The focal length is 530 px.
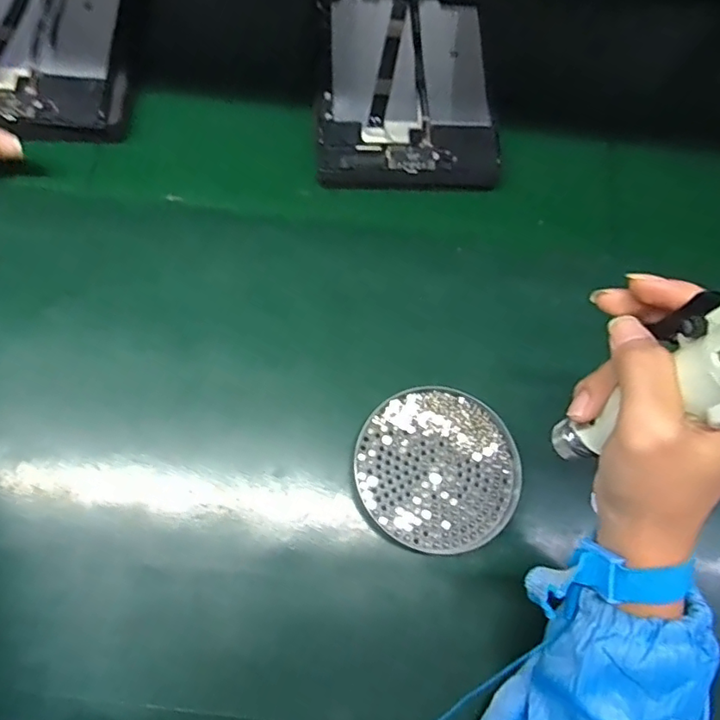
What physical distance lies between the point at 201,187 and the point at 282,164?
2.90 inches

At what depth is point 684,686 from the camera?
0.260m

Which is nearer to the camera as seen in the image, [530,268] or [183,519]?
[183,519]

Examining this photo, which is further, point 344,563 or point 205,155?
point 205,155

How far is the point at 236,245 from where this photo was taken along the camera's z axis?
0.448 m

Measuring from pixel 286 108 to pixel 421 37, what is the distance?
0.130m

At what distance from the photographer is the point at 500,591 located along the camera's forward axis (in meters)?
0.363

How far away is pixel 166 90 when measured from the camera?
47.9 centimetres

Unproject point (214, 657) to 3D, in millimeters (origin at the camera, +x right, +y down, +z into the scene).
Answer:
(-99, 202, 336)

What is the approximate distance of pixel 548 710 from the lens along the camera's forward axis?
31.4 cm

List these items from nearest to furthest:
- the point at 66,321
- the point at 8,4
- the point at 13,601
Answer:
1. the point at 13,601
2. the point at 66,321
3. the point at 8,4

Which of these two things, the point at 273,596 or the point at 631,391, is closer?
the point at 631,391

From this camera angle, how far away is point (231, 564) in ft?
1.176

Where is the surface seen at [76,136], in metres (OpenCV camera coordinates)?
(-0.243, -0.188, 0.444)

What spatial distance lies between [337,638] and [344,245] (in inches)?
12.02

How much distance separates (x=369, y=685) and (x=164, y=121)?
480 mm

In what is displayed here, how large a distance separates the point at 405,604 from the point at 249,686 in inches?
4.71

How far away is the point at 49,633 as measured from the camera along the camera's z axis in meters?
0.323

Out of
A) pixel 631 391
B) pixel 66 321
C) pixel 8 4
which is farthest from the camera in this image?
pixel 8 4

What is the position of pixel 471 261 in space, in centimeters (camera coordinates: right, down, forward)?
(8.8, -7.8, 45.9)

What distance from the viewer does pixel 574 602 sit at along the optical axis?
296 mm

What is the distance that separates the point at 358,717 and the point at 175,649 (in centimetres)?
13.0

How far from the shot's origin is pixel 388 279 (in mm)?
455
